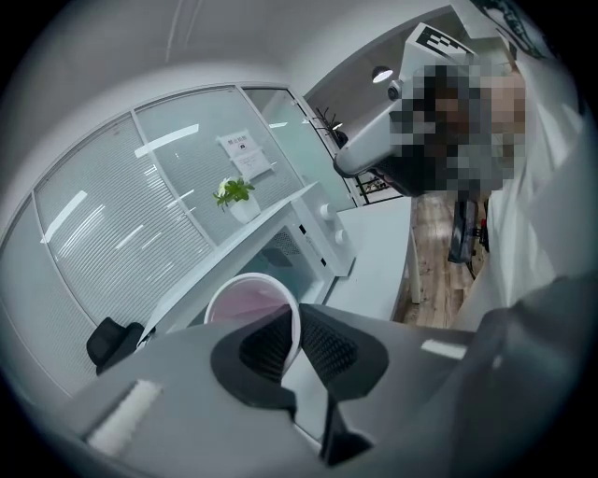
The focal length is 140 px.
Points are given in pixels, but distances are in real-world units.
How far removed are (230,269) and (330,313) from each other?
165 mm

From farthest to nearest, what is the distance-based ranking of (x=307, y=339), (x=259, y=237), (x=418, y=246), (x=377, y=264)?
(x=418, y=246)
(x=377, y=264)
(x=259, y=237)
(x=307, y=339)

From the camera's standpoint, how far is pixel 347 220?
25.58 inches

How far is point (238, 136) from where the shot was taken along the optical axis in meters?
1.06

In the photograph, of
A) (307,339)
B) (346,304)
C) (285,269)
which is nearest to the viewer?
(307,339)

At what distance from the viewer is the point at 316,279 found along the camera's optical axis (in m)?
0.35

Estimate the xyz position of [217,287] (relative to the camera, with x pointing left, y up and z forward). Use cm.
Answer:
(11.5, -7.3, 18.1)

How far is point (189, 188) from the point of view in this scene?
32.35 inches

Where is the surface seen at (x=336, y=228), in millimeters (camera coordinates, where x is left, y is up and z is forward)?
(-100, 22, 348)

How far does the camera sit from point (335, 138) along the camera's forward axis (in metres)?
1.77

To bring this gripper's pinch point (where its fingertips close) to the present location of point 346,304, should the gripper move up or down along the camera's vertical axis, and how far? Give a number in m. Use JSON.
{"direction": "down", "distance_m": 0.108}

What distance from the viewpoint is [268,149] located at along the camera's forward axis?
4.137 feet

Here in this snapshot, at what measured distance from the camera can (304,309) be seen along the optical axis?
10.0 centimetres

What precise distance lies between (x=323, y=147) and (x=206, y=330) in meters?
2.42

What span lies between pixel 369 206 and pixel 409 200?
0.616 feet

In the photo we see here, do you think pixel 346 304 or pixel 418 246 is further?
pixel 418 246

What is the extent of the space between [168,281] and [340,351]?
1.09 metres

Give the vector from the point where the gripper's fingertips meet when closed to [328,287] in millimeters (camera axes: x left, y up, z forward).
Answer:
(-73, -77, 240)

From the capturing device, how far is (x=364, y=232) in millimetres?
492

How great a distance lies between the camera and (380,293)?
27.5 cm

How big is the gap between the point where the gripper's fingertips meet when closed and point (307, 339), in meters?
0.03

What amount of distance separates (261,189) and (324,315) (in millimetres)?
1254

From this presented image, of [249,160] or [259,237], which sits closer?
[259,237]

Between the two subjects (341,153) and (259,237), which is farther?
(259,237)

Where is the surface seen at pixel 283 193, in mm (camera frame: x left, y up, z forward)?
(133, 428, 1346)

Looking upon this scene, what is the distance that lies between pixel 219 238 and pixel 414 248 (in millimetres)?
1192

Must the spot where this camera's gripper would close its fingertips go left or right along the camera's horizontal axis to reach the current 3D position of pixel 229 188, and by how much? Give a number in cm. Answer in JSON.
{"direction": "left", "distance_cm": 19.5}
